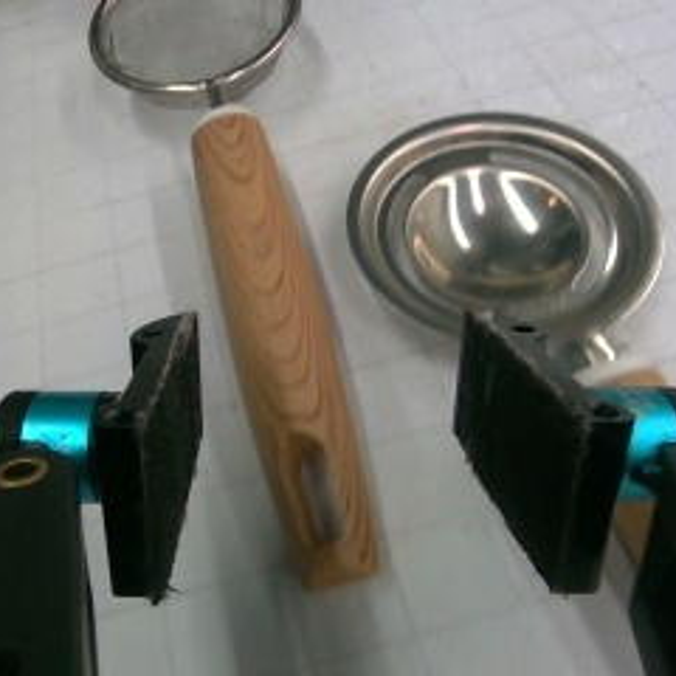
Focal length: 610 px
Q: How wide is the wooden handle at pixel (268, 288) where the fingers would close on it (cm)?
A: Close to 2.2 cm.
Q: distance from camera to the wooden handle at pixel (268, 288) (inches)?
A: I'd estimate 5.6 in.
